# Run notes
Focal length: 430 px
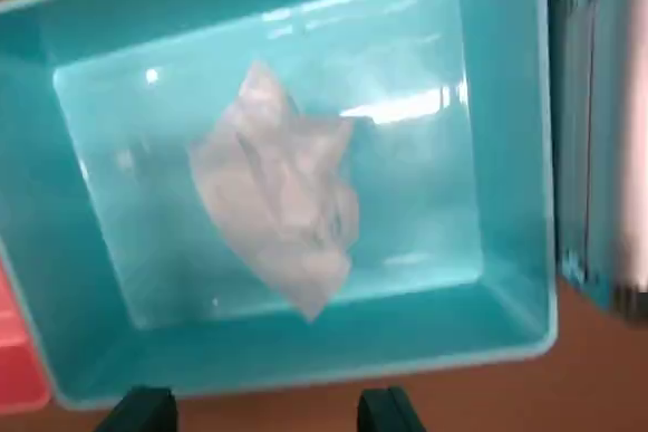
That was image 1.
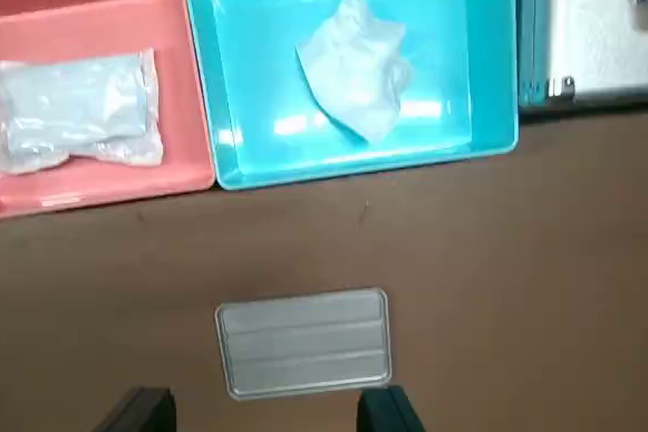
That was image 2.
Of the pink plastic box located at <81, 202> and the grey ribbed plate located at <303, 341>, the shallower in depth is the pink plastic box.
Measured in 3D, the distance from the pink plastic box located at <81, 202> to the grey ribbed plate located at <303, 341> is 0.333 metres.
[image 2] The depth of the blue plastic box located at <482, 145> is 0.508 metres.
